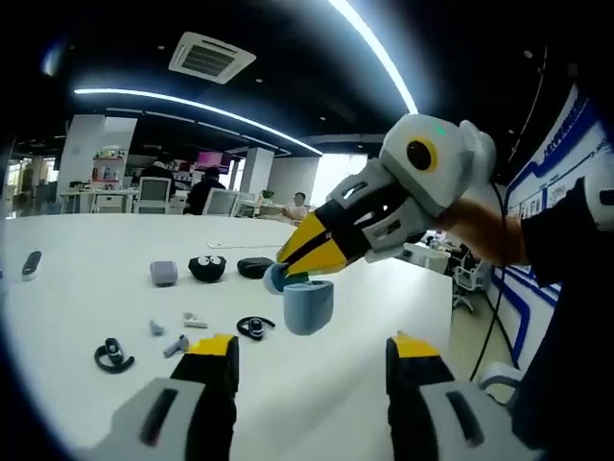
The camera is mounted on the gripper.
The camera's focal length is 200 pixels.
Compared with pixel column 368, row 248, is pixel column 309, row 148 closer to the camera?
1. Yes
2. No
Answer: 2. No
which is deeper pixel column 224, row 138 or the open blue earbud case at pixel column 307, row 305
1. the open blue earbud case at pixel column 307, row 305
2. pixel column 224, row 138
Answer: 2. pixel column 224, row 138
How far is the open blue earbud case at pixel column 307, row 305 located from pixel column 267, row 407?
1. 6 cm
2. 2 cm
3. 3 cm
4. 10 cm
Answer: 4. 10 cm
